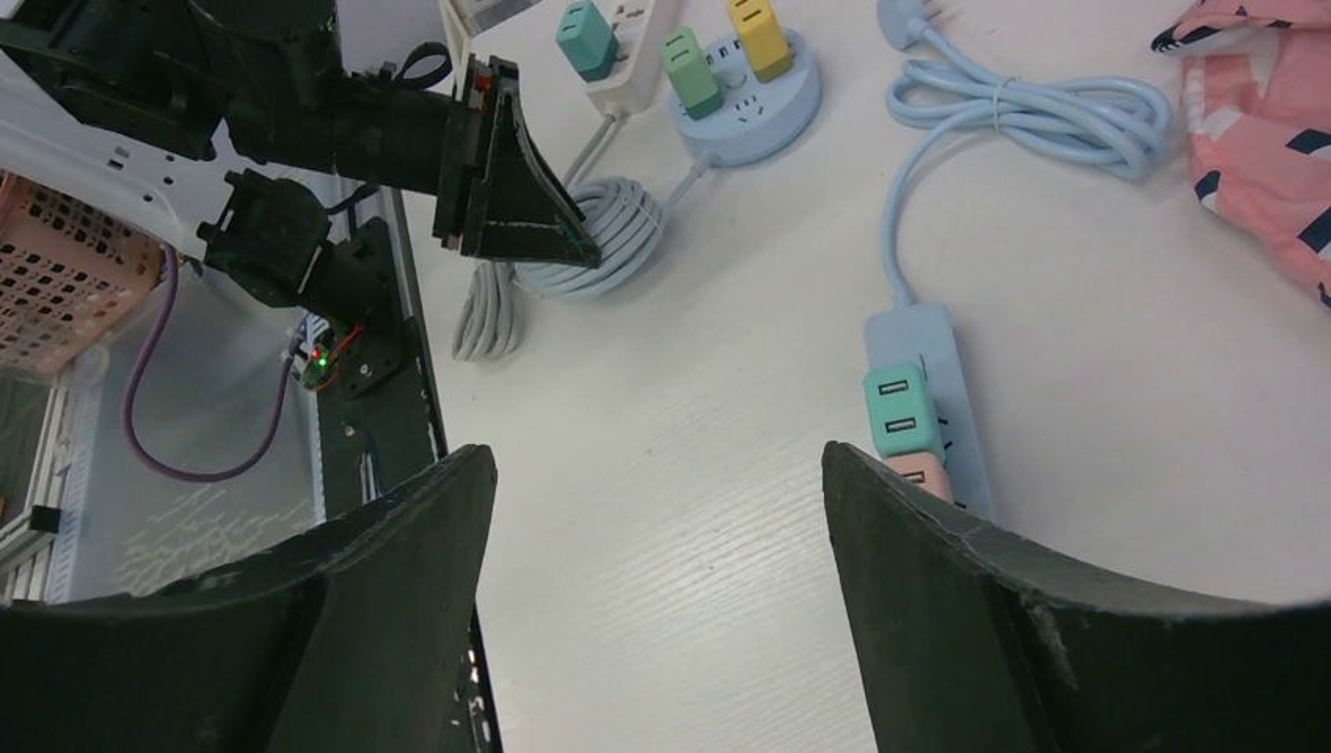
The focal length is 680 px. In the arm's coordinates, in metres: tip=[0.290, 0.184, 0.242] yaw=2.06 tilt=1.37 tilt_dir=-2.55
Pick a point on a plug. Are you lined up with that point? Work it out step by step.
Plug: at (779, 63)
Spot straight below the gripper: (859, 598)
Gap right in the image ≈ -0.004 m
Gap up in the image ≈ 0.342 m
Image right, in the arm's axes = (cos(yaw), sin(yaw)) = (cos(2.06), sin(2.06)) = (-0.470, 0.883)
Image up, in the arm's axes = (-sin(yaw), cos(yaw)) = (-0.883, -0.470)
Move = gap right × image right + gap up × image up = -0.004 × (-0.470, 0.883) + 0.342 × (-0.883, -0.470) = (-0.300, -0.164) m
Goal = tip + move = (0.290, 0.184) + (-0.300, -0.164) = (-0.010, 0.020) m
Distance to move = √((-0.300)² + (-0.164)²) = 0.342 m
Lined up (within 0.02 m)? 0.342 ≥ 0.02, so no
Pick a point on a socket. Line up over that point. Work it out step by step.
Socket: at (907, 333)
Spot straight below the gripper: (859, 598)
Gap right in the image ≈ 0.045 m
Gap up in the image ≈ 0.125 m
Image right, in the arm's axes = (cos(yaw), sin(yaw)) = (cos(2.06), sin(2.06)) = (-0.470, 0.883)
Image up, in the arm's axes = (-sin(yaw), cos(yaw)) = (-0.883, -0.470)
Move = gap right × image right + gap up × image up = 0.045 × (-0.470, 0.883) + 0.125 × (-0.883, -0.470) = (-0.132, -0.019) m
Goal = tip + move = (0.290, 0.184) + (-0.132, -0.019) = (0.158, 0.165) m
Distance to move = √((-0.132)² + (-0.019)²) = 0.133 m
Lined up already (within 0.02 m)? 0.133 ≥ 0.02, so no
